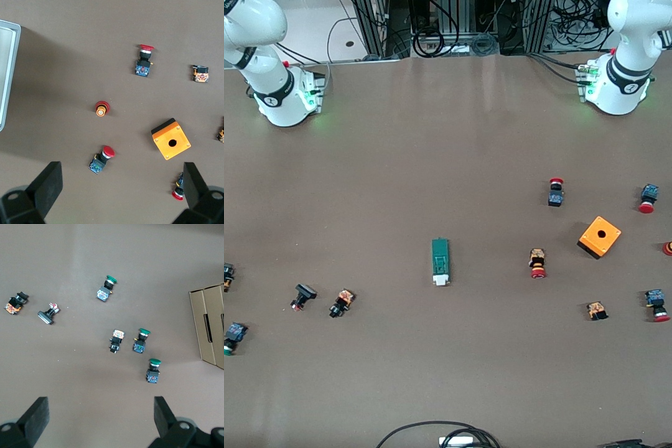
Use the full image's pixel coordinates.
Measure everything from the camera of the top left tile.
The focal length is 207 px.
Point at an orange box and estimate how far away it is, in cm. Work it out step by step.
Location: (171, 138)
Endpoints: (161, 124), (178, 153)
Span in pixels = √((178 - 161)² + (153 - 124)²) = 34 px
Actual span ≈ 9.1 cm
Distance = focal length × actual span / span in pixels = 207 × 9.1 / 34 = 55.4 cm
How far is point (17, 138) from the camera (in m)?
0.573
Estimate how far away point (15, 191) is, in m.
0.112
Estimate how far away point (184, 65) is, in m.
0.561
